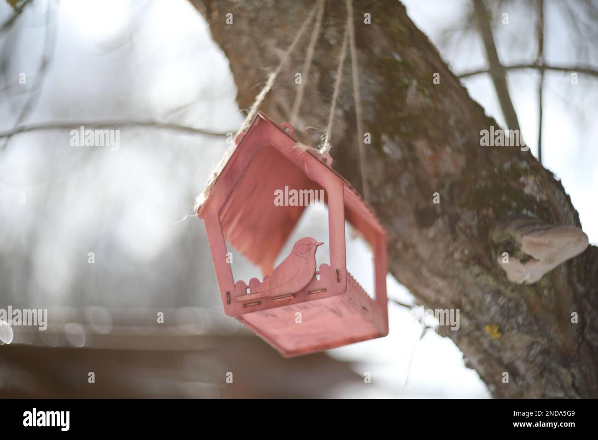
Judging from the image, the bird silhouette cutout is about 9.6 cm long.
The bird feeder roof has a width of 18.0 cm.
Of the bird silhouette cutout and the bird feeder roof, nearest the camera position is the bird silhouette cutout.
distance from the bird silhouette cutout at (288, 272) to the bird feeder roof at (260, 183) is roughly 20.3 cm
